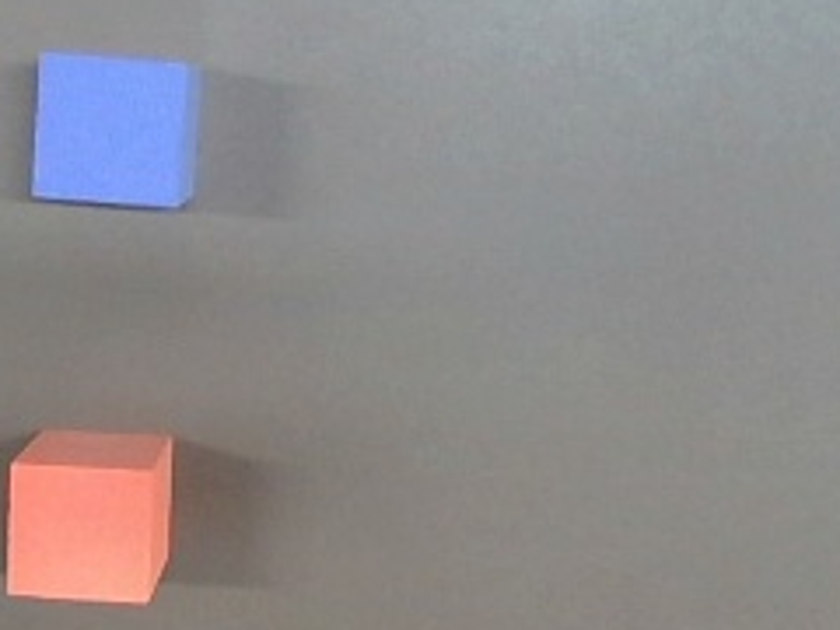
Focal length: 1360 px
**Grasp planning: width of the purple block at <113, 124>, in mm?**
68 mm

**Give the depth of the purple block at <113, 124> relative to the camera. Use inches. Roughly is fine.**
22 in

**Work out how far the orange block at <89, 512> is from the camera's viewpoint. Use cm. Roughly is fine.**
59 cm

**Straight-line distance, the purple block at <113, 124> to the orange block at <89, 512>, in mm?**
168 mm

